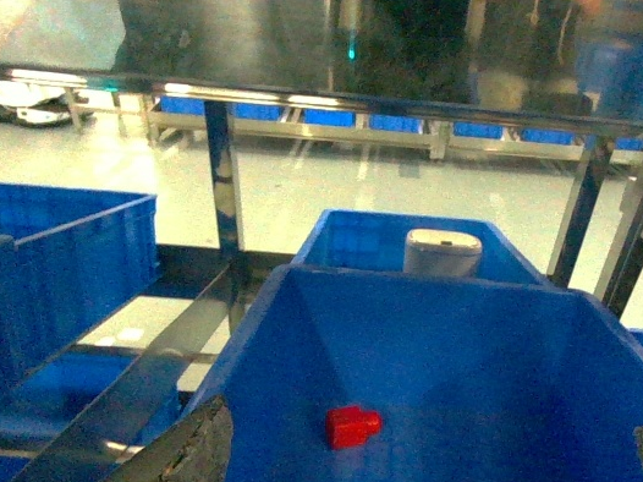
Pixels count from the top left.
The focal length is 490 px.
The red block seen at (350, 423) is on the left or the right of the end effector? Going by the photo, left.
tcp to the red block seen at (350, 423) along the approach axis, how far 30.8cm from the fingertips.
